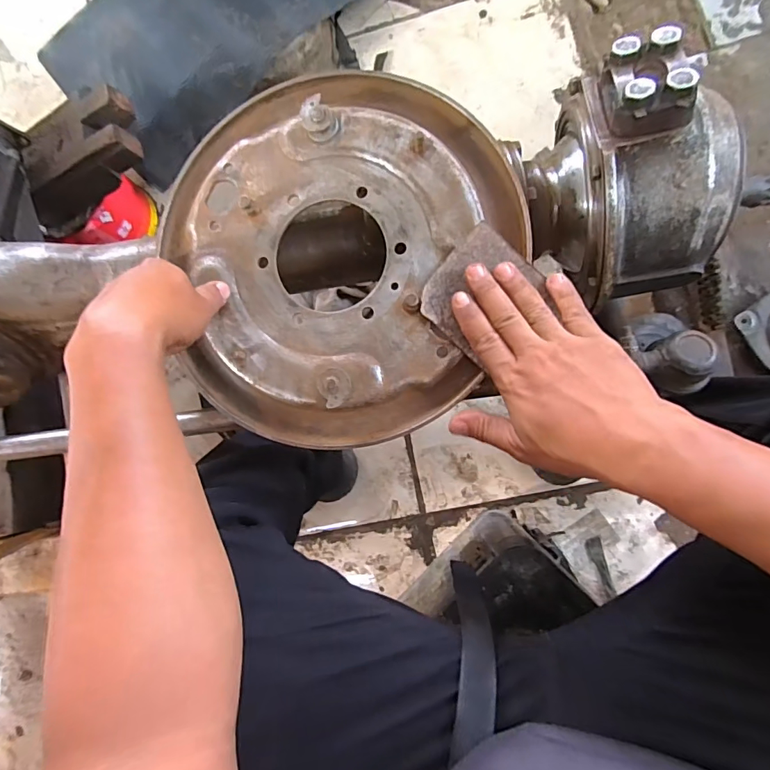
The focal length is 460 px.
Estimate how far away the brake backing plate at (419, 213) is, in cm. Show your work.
Opposite edges: (343, 70), (343, 448)
Actual span ≈ 30.9 cm
Span in pixels = 448 - 70 = 378 px
Depth = focal length * actual span / span in pixels = 460 * 30.9 / 378 = 37.6 cm
